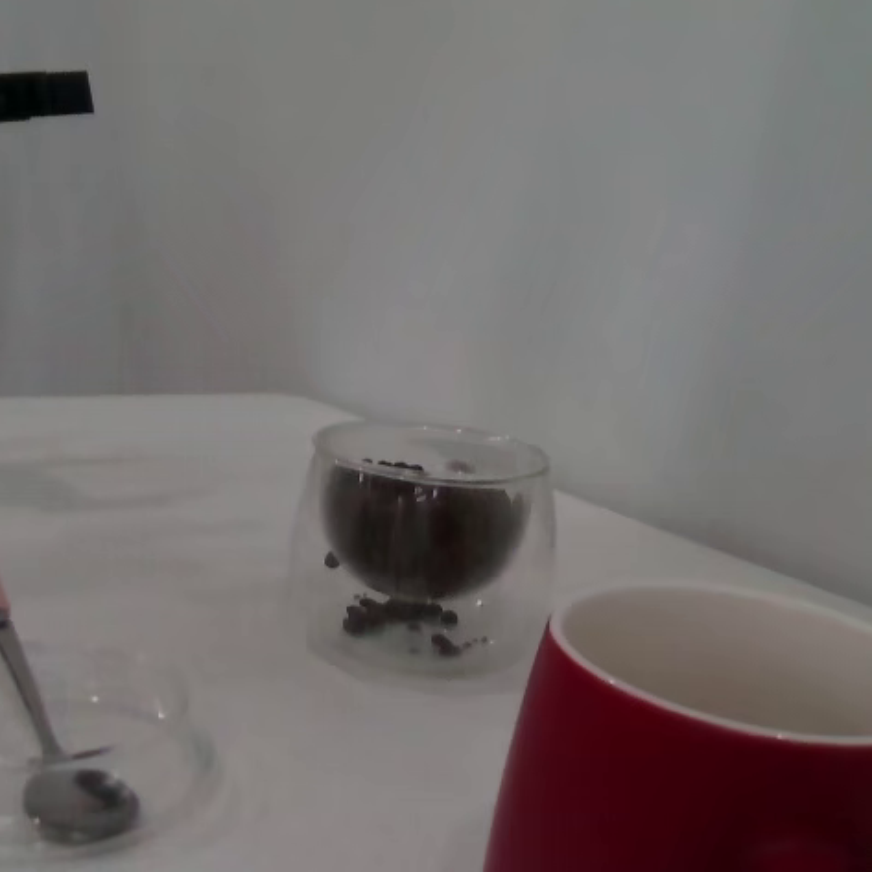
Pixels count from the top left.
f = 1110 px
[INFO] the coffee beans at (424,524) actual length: 0.07 m
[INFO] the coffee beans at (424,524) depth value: 0.38 m
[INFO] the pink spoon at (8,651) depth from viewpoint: 0.34 m
